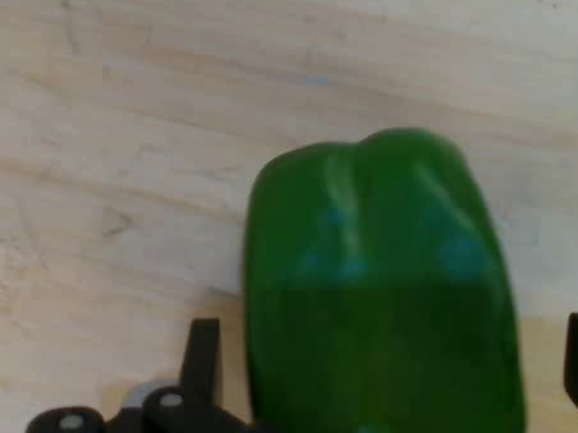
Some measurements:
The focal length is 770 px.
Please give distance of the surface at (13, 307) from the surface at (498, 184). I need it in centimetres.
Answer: 15.8 centimetres
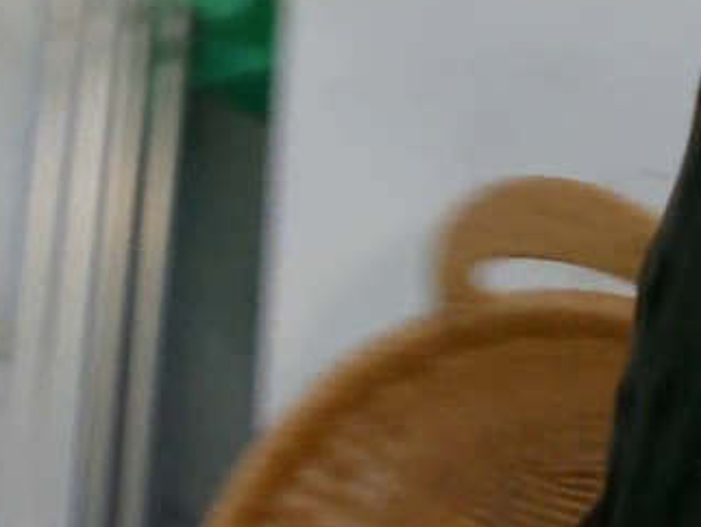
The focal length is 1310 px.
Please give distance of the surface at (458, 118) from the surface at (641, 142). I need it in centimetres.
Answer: 9.0 centimetres
